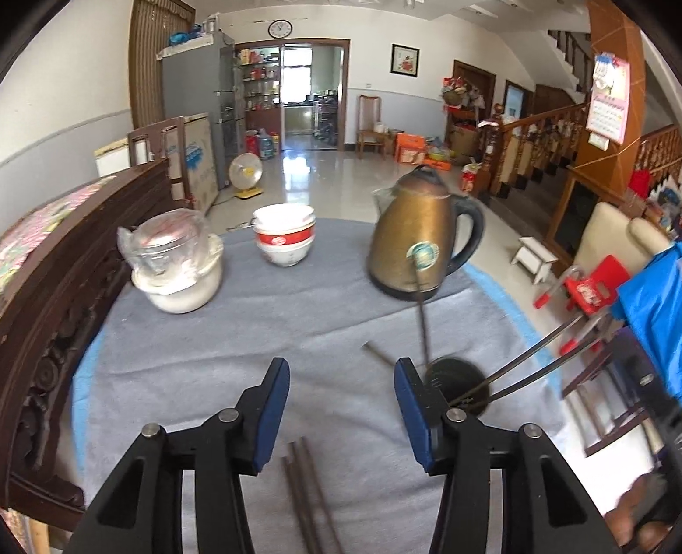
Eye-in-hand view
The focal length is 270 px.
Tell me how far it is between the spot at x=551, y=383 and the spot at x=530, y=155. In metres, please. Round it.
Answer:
3.28
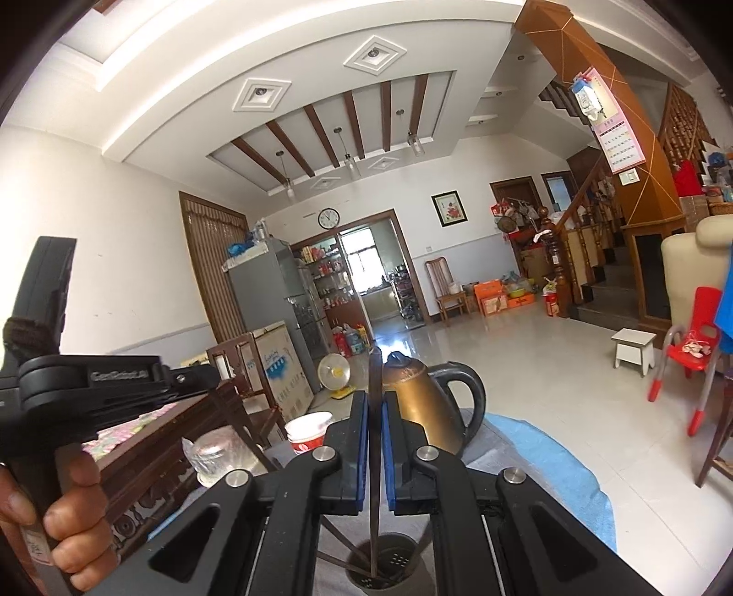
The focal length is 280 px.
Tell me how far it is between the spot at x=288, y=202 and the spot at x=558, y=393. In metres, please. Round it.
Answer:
4.50
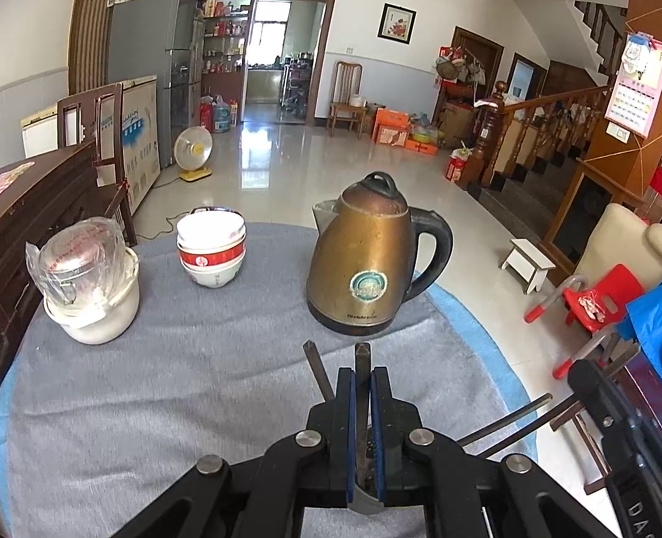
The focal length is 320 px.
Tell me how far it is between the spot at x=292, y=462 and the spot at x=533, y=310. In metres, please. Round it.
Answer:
1.75
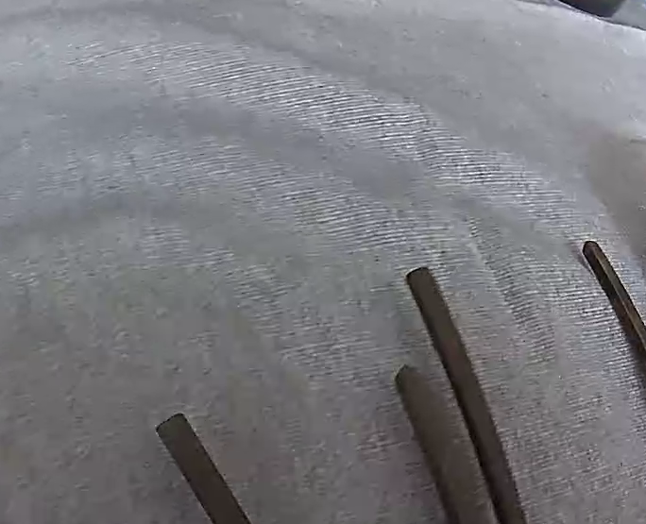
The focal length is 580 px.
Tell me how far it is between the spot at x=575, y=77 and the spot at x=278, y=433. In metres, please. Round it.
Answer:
0.25
